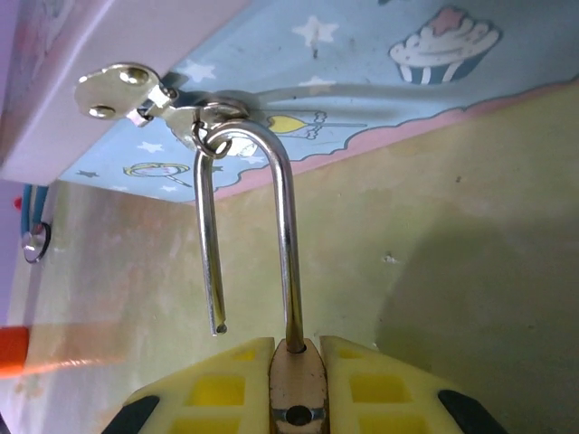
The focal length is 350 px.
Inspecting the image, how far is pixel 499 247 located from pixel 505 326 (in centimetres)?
1.7

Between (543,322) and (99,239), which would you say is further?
(99,239)

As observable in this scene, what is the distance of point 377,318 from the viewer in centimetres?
9.3

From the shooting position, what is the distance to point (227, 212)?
149 millimetres

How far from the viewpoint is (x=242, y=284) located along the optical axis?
13.5 cm

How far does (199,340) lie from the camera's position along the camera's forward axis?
150mm

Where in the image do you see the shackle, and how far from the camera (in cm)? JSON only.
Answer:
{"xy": [288, 226], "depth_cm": 7.9}

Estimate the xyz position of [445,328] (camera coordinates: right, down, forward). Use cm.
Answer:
(3.5, 2.6, 8.1)

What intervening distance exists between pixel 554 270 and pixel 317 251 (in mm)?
61

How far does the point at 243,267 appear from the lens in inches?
5.34

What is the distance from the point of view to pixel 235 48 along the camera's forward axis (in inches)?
2.44

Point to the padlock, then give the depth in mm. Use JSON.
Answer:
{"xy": [297, 393], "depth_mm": 70}

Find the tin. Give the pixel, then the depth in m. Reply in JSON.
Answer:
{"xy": [380, 81], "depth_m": 0.072}

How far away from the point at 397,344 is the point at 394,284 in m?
0.015

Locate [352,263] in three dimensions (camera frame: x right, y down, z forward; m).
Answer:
(0.017, 0.013, 0.101)

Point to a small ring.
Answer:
[215,122]

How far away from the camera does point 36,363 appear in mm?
338

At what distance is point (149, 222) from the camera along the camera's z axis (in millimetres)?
201

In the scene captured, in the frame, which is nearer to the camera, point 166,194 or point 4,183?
point 166,194

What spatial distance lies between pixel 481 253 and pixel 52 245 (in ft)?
1.341

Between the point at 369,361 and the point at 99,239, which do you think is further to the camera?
the point at 99,239
